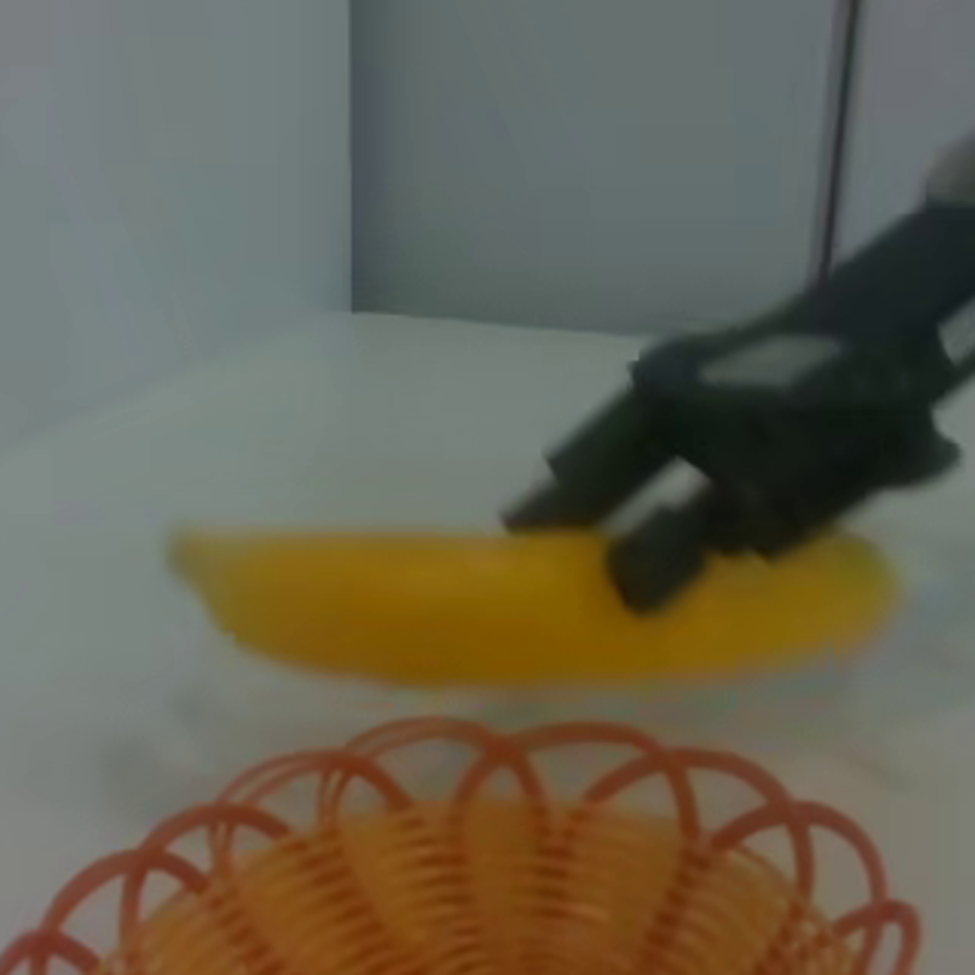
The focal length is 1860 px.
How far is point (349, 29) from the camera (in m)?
0.99
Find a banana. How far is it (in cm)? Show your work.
Position in the image: (401, 609)
Endpoints: (532, 684), (533, 537)
Apparent size = √((533 − 532)² + (684 − 537)²) = 147 px
True size ≈ 3.3 cm
Distance = focal length × true size ÷ apparent size = 1860 × 3.3 ÷ 147 = 41.8 cm
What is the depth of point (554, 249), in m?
0.97
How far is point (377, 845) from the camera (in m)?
0.35
